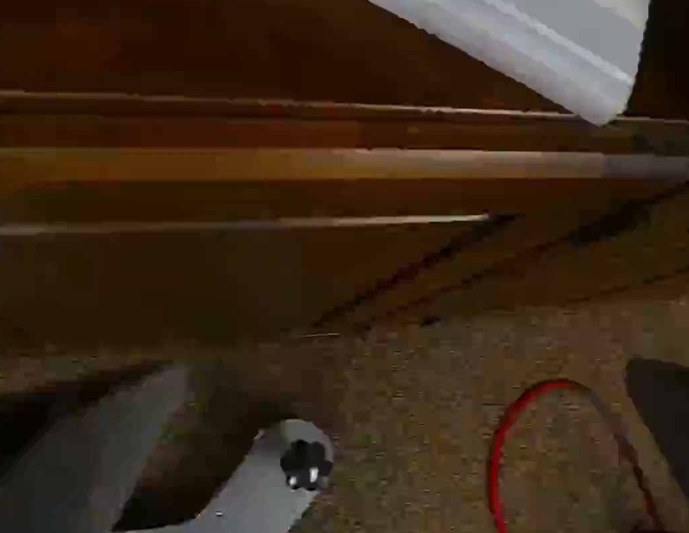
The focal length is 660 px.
Operator: Distance of the spot at pixel (378,249) relative to the spot at pixel (120,20) (millimetres)? No need to be exact.
Robot: 197 millimetres
Operator: Distance of the spot at pixel (611,447) relative to the spot at pixel (559,394) (millimetres)? No need to be exact.
Robot: 131 millimetres
Operator: Distance of the spot at pixel (85,231) relative to the spot at pixel (667,496) (millimetres)? No need to be exact.
Robot: 1110 millimetres
